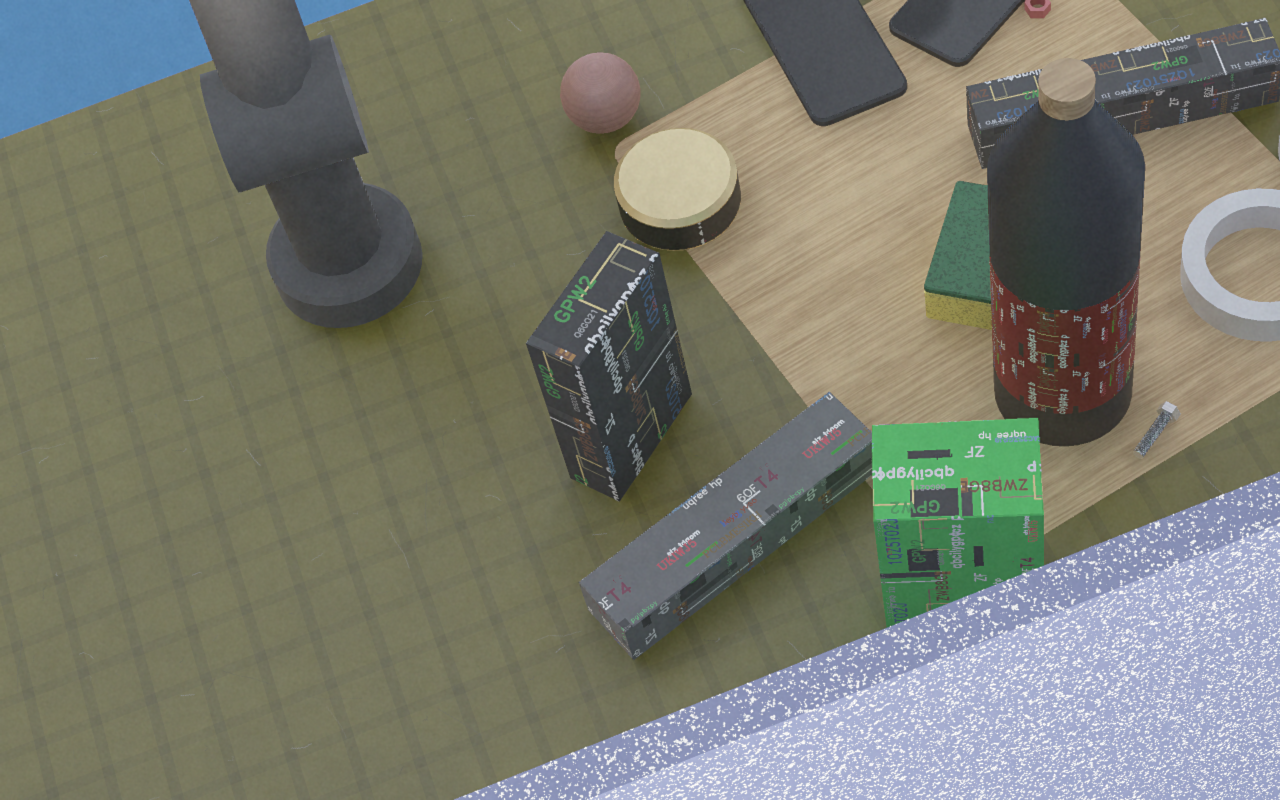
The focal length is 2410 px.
Say the depth of the point at [196, 71].
180 centimetres
The ball near [600, 93] is further than the bottle near [1065, 260] by how much?
31 centimetres
Camera distance of the box near [954, 509]?
133 centimetres
